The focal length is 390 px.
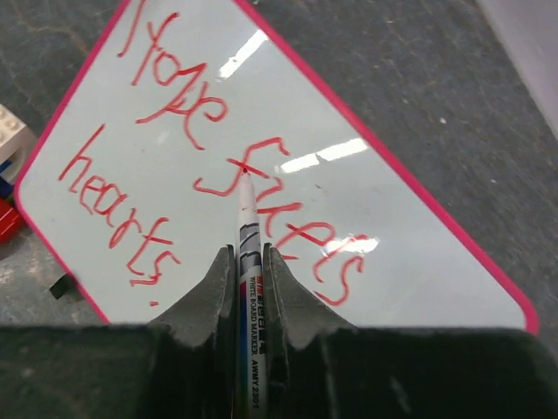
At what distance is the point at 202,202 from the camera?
28.3cm

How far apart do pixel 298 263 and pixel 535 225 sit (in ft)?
1.241

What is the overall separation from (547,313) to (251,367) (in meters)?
0.483

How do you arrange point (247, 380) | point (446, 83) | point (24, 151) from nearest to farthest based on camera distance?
point (247, 380), point (24, 151), point (446, 83)

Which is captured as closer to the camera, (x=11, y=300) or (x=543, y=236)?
(x=11, y=300)

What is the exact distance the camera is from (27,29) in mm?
429

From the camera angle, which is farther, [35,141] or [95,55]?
[35,141]

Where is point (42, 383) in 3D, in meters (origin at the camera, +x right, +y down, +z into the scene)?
(-0.020, 0.015, 0.031)

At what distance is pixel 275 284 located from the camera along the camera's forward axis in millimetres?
103

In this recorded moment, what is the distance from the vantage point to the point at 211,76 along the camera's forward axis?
263 millimetres

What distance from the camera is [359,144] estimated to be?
0.787ft

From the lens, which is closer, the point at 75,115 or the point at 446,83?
the point at 75,115

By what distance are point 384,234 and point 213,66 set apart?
159 mm

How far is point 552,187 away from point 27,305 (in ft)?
2.053

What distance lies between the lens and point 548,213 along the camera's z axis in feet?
1.642

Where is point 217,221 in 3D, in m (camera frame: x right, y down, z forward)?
(-0.046, 0.009, 0.282)

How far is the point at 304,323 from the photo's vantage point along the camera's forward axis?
78mm

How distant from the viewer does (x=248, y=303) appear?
124mm

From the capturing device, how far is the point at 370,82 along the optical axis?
1.649 ft

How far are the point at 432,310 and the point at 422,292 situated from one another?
1.3 centimetres

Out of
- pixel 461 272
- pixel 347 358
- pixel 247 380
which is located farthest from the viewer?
pixel 461 272

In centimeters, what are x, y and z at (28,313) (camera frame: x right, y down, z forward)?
(-24.0, 10.0, 35.0)

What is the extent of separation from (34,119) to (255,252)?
382 mm
